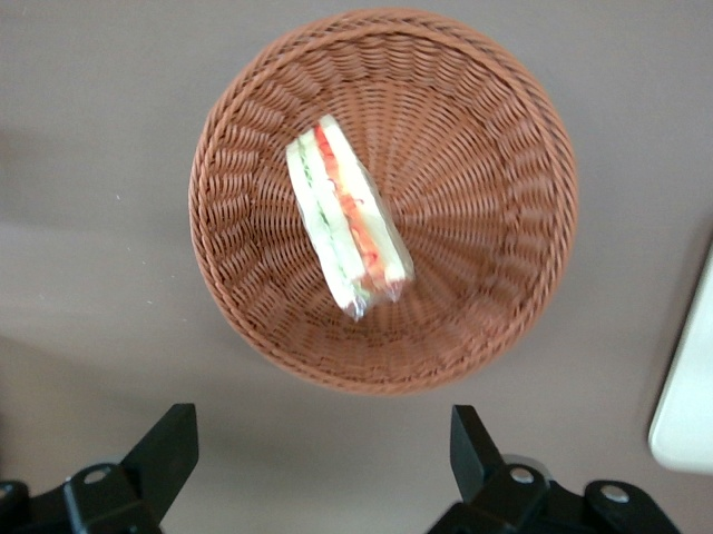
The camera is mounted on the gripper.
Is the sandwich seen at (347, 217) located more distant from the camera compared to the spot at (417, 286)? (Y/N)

N

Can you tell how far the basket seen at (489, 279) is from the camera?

37.3 cm

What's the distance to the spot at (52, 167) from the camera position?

37.5 cm

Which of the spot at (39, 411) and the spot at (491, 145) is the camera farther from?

the spot at (39, 411)

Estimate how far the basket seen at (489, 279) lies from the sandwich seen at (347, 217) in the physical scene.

15.8 cm

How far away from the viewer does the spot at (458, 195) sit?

35.6 cm

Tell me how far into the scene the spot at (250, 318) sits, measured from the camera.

35.7 cm

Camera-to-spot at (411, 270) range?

28.1 cm

